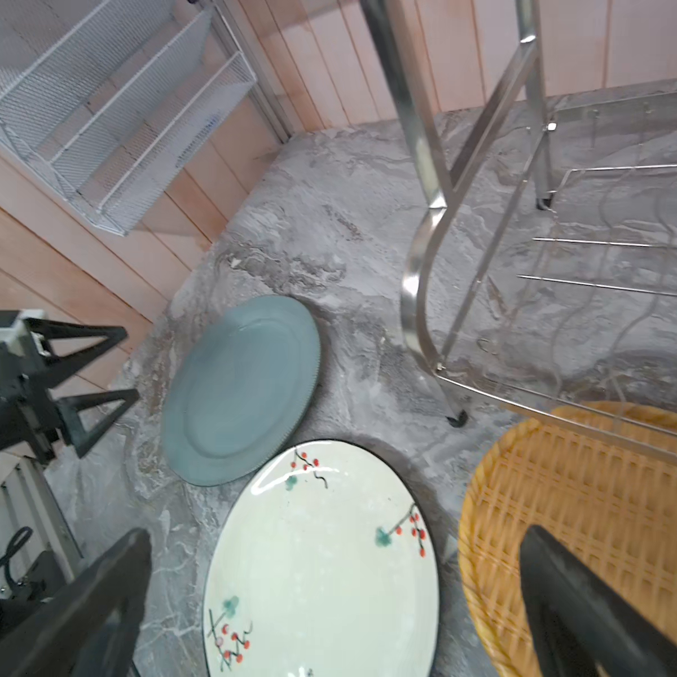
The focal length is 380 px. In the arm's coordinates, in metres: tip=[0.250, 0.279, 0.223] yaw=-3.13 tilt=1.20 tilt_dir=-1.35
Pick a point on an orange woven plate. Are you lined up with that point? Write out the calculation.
Orange woven plate: at (669, 527)
Where the gripper would land if lowered straight down: (480, 610)
Offset right in the image: about 0.108 m
Offset up in the image: about 0.032 m
Image right, in the arm's axes = (cos(yaw), sin(yaw)) = (cos(-3.13), sin(-3.13)) = (-1.000, -0.012)
Image up, in the arm's axes = (-sin(yaw), cos(yaw)) = (0.012, -1.000)
Move = offset right * image right + offset up * image up = 0.108 * (-1.000, -0.012) + 0.032 * (0.012, -1.000) = (-0.108, -0.033) m
New position = tip + move = (0.250, 0.279) + (-0.108, -0.033) = (0.142, 0.246) m
Distance to move = sqrt((-0.108)^2 + (-0.033)^2) = 0.113 m
Lined up (within 0.02 m)? 0.113 >= 0.02, so no
